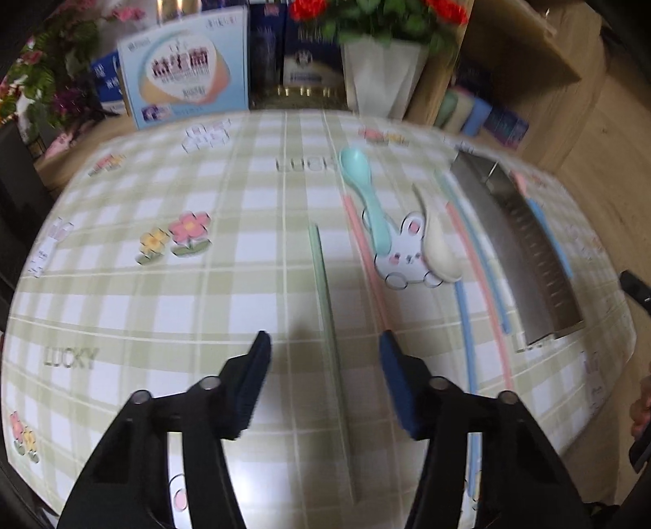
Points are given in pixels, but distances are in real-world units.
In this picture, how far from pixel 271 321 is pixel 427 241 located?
15.9 cm

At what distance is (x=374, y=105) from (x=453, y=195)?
257 mm

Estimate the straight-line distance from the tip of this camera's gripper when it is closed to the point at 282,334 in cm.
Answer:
5.2

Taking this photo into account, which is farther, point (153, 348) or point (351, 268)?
point (351, 268)

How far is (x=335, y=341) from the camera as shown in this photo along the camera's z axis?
0.573 feet

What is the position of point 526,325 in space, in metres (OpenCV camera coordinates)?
(0.207, 0.056, 0.188)

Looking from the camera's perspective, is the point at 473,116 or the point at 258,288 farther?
the point at 473,116

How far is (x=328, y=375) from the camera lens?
0.161 m

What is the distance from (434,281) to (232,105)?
496mm

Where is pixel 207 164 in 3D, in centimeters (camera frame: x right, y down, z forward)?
(-14.6, -13.3, 27.1)

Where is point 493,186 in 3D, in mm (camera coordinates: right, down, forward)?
(273, -135, 319)

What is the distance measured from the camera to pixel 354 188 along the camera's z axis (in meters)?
0.268

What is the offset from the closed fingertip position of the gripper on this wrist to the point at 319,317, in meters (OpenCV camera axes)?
(-0.003, 0.000, 0.053)

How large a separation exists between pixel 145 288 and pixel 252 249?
104 millimetres

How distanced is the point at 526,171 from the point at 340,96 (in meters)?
0.501

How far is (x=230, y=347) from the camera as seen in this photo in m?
0.163

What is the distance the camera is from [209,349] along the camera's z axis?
159mm

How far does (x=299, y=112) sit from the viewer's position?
0.376 m

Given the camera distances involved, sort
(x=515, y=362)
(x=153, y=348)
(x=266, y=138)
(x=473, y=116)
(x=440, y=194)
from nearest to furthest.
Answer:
(x=153, y=348) < (x=515, y=362) < (x=440, y=194) < (x=266, y=138) < (x=473, y=116)

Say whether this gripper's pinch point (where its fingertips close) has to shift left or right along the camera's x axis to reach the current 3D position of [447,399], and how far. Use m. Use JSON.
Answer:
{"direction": "right", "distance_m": 0.041}

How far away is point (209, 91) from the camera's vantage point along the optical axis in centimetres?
37.0

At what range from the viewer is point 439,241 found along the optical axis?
8.86 inches

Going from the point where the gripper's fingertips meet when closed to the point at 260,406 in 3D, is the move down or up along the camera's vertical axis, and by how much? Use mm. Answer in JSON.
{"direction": "down", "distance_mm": 55}

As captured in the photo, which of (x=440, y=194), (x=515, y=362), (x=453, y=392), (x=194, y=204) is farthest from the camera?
(x=440, y=194)

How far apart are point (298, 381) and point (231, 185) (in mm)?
210

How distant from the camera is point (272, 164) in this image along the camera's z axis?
0.278m

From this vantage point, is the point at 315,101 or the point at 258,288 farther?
the point at 315,101
